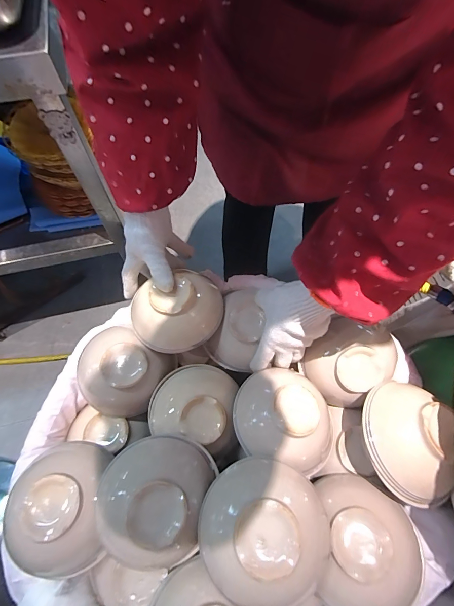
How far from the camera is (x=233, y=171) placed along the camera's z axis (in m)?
0.57

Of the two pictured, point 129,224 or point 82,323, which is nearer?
point 129,224

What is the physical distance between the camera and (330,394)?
466 mm

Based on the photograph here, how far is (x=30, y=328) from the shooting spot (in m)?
1.05

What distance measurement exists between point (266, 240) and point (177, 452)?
0.55 m

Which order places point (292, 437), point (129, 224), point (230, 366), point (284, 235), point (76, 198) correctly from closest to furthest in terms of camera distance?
point (292, 437) < point (129, 224) < point (230, 366) < point (76, 198) < point (284, 235)

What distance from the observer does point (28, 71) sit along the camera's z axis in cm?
39.4

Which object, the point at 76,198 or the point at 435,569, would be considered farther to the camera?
the point at 76,198

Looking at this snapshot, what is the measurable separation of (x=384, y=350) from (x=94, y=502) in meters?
0.43

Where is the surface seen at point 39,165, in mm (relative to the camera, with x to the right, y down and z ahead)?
(-398, -291, 661)

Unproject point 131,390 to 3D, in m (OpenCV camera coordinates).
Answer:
(-0.142, 0.130, 0.458)

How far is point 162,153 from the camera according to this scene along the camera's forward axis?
35.1 cm

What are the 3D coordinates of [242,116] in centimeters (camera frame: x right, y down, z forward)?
(2.4, -28.6, 47.3)

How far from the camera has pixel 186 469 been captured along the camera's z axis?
39.0 cm

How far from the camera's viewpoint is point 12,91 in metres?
0.41

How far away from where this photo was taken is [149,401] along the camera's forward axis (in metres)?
0.47

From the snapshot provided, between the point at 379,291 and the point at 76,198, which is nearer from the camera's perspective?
the point at 379,291

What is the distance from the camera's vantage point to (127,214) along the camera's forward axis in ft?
1.33

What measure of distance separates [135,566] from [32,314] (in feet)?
3.07

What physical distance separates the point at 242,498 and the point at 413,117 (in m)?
0.43

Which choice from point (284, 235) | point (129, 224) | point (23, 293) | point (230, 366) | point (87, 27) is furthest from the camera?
point (284, 235)

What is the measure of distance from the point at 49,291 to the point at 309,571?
1112mm

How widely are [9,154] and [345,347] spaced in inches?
34.04
